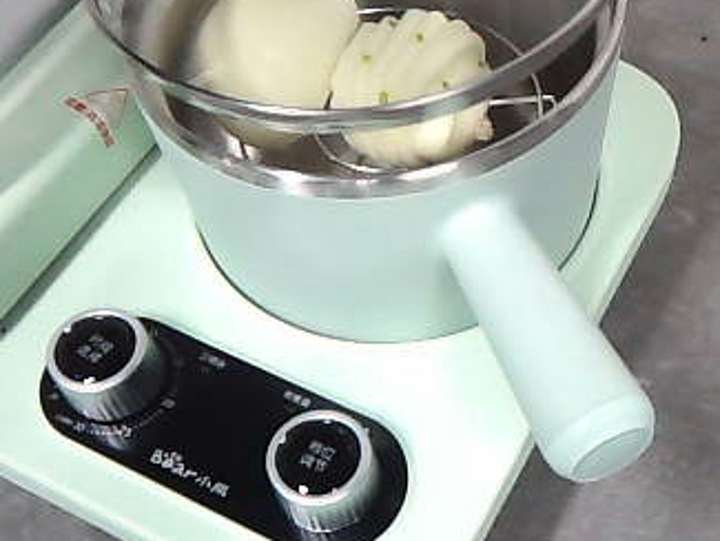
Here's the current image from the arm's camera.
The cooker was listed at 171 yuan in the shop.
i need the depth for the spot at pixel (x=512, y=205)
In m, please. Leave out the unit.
0.298
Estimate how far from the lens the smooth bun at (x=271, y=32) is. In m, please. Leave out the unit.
0.340
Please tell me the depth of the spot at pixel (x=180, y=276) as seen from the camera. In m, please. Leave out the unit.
0.370
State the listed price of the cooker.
The cooker was listed at 171 yuan.
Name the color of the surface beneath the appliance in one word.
Gray
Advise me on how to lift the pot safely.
Grip it firmly by its long side handle and keep it level so the food inside doesn't spill.
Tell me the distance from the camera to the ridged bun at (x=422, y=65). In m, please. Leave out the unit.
0.331
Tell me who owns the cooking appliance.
I can't tell from the photo who owns it.
